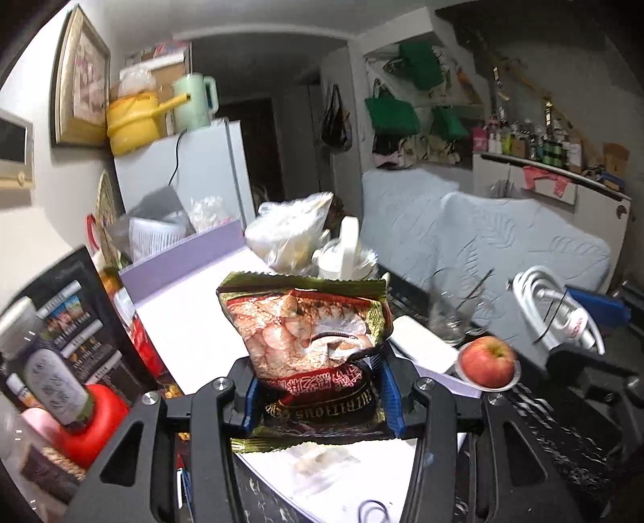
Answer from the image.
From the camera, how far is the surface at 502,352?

0.235 m

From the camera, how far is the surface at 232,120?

2.943 m

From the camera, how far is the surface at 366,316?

0.092 m

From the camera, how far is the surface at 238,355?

0.290 m

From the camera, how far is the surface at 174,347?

0.269 m

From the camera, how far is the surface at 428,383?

0.074 m

